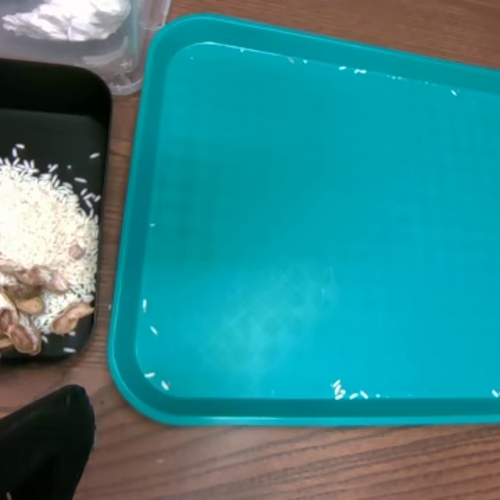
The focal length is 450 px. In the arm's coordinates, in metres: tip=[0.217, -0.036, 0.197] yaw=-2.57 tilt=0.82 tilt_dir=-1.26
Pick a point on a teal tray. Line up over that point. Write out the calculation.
Teal tray: at (374, 249)
Spot straight below the gripper: (223, 405)
Gap right in the picture ≈ 0.106 m
Gap up in the picture ≈ 0.114 m
Picture right, in the arm's axes = (cos(yaw), sin(yaw)) = (cos(-2.57), sin(-2.57)) = (-0.841, -0.541)
Picture up, in the arm's axes = (-sin(yaw), cos(yaw)) = (0.541, -0.841)
Move = gap right × picture right + gap up × picture up = 0.106 × (-0.841, -0.541) + 0.114 × (0.541, -0.841) = (-0.027, -0.153) m
New position = tip + move = (0.217, -0.036) + (-0.027, -0.153) = (0.190, -0.189) m
Length of the move = √((-0.027)² + (-0.153)²) = 0.155 m
Already lined up (within 0.02 m)? 0.155 ≥ 0.02, so no
